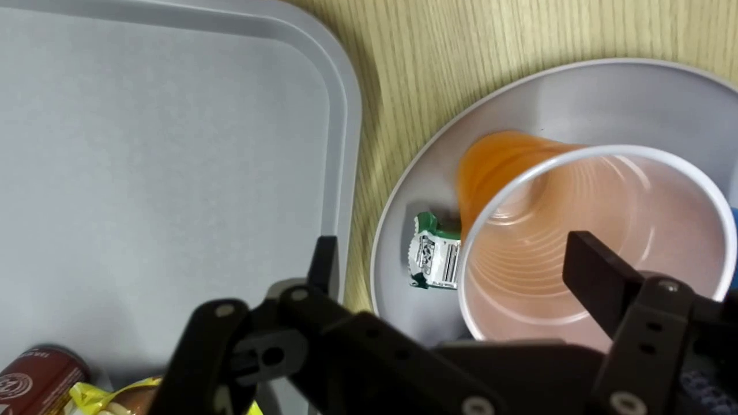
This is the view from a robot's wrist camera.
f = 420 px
the depth at point (161, 115)? Roughly is fine. 25 cm
From the camera, how far is point (52, 249)? Roughly is fine. 29 cm
Verify: point (219, 279) has smaller depth from the camera than point (711, 248). no
Can you tell how far point (366, 100) is from the camera? Roughly is fine. 25 cm
Estimate how far from the lens point (319, 305) is. Roughly is fine. 11 cm
